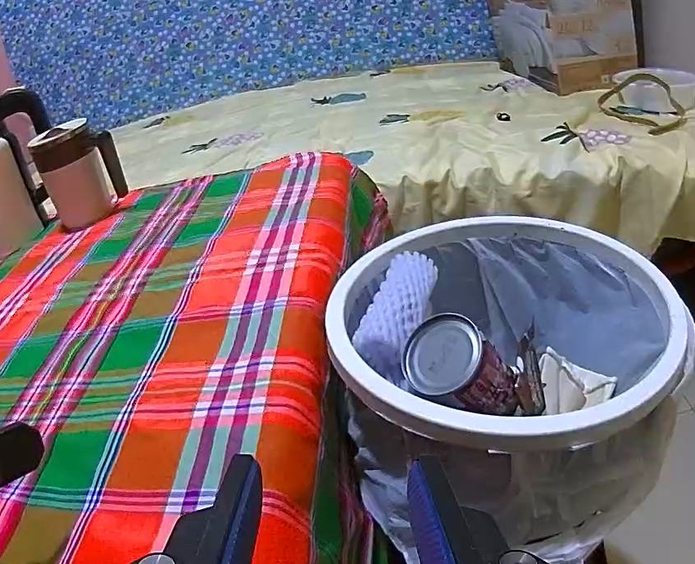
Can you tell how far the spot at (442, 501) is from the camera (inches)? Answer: Roughly 3.7in.
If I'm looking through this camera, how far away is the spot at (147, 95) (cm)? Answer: Roughly 153.8cm.
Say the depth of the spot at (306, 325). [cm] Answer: About 33.3cm.
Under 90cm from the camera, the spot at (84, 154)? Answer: Yes
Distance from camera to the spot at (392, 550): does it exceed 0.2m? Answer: Yes
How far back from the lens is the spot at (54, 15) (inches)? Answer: It's 53.0in away.
